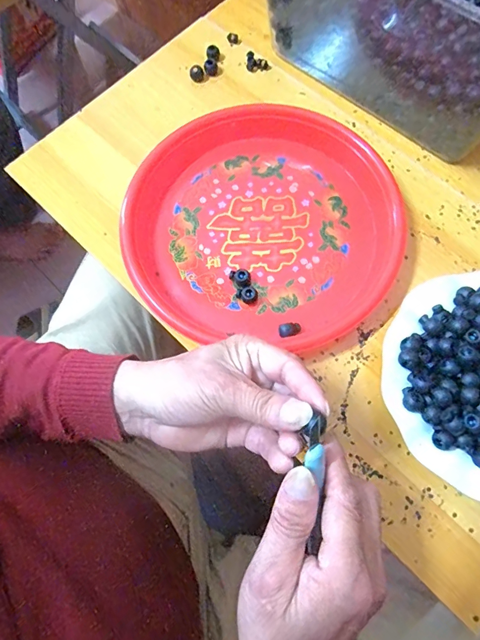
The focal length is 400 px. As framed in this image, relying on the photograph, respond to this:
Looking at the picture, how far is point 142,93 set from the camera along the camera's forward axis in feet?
1.479

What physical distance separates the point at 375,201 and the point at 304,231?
80 millimetres

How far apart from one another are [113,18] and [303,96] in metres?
1.138

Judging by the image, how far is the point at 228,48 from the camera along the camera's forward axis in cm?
46.5

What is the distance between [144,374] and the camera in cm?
27.6

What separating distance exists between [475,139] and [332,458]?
324 millimetres

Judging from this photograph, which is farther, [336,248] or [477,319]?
[336,248]

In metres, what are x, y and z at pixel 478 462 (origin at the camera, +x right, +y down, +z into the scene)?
(0.183, 0.110, 0.305)

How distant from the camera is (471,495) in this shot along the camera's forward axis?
29.9cm

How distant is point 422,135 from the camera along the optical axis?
414 millimetres

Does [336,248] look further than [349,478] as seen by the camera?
Yes

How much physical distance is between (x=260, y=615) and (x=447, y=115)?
0.420m

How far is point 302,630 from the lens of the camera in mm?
203

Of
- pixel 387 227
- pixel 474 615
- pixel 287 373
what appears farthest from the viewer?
pixel 387 227

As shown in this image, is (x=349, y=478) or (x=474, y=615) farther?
(x=474, y=615)

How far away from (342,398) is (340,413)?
0.013 metres

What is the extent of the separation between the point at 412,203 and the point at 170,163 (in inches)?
9.66

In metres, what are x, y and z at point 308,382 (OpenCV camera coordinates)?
(0.043, 0.039, 0.249)

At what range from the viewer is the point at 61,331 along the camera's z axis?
40.9 cm

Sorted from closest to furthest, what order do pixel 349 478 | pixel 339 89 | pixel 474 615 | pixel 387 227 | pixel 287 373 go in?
pixel 349 478 < pixel 287 373 < pixel 474 615 < pixel 387 227 < pixel 339 89

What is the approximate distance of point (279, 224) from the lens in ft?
1.282

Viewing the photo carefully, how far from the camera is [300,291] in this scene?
1.211ft

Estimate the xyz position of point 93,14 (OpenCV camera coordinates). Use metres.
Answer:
(-0.442, -0.921, 1.199)
